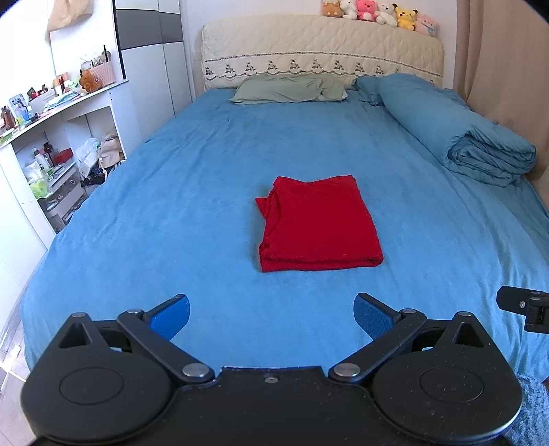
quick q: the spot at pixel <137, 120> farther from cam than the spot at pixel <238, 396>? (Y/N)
Y
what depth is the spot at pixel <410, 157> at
roughly 72.4cm
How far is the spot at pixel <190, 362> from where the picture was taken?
roughly 6.3cm
